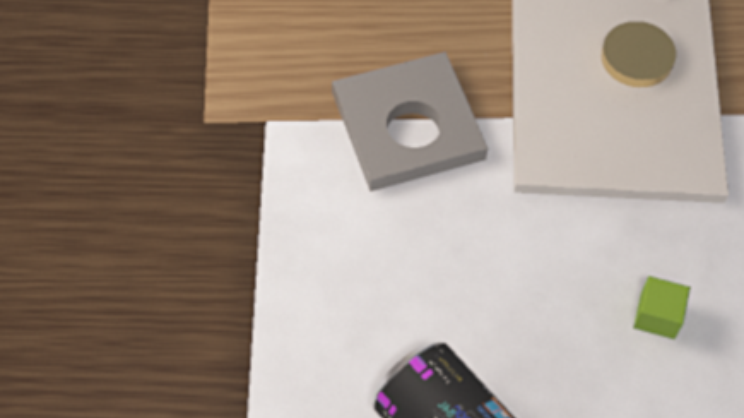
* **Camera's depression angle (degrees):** 60°
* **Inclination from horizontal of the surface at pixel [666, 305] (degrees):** 1°
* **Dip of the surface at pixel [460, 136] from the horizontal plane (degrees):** 0°
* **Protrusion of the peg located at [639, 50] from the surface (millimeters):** 8 mm
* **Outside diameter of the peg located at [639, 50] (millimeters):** 46 mm
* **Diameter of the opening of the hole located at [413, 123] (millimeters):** 34 mm
